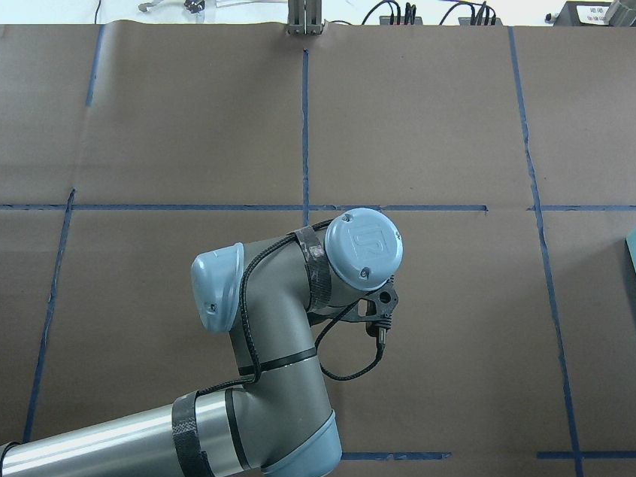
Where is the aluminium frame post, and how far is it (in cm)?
(304, 16), 99.1 cm
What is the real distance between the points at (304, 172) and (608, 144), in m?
0.547
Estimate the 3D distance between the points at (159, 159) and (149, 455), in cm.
61.5
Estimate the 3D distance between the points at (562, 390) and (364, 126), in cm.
55.4
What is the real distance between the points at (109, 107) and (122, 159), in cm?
11.6
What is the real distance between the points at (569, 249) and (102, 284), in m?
0.768
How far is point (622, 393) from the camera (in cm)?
79.3
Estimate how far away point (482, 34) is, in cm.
103.3
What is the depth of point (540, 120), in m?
0.970
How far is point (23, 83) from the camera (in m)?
0.983
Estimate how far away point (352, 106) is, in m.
0.979
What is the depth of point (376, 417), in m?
0.779
